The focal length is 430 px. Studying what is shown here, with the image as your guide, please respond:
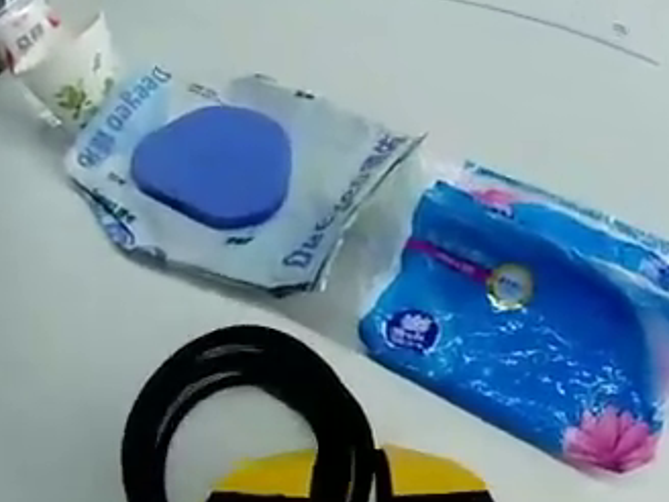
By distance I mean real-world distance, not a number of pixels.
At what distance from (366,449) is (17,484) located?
6.81 inches

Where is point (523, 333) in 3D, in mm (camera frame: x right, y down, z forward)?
(65, 28, 136)

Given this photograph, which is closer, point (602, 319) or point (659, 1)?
point (602, 319)

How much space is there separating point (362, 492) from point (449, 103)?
8.22 inches

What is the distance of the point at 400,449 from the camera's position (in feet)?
0.339

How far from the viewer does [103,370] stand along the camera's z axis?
174 millimetres

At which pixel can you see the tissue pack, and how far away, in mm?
(541, 321), 135 mm

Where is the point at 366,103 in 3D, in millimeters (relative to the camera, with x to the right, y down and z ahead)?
(19, -88, 246)

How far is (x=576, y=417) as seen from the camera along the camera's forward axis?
12.2 centimetres

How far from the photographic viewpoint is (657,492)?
0.110m

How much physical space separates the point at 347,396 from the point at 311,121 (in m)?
0.141

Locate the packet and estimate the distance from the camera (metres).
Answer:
[227,176], 0.205 metres

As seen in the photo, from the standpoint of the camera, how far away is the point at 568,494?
12.0 centimetres

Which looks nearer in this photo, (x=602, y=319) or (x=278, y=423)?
(x=602, y=319)

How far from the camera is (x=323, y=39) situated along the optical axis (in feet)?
0.976

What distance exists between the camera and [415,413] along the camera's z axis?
0.148 meters

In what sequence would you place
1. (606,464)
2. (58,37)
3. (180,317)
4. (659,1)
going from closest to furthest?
(606,464)
(180,317)
(58,37)
(659,1)

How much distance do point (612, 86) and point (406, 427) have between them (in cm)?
25.4

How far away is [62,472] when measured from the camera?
0.484ft

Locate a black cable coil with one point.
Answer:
(243,423)
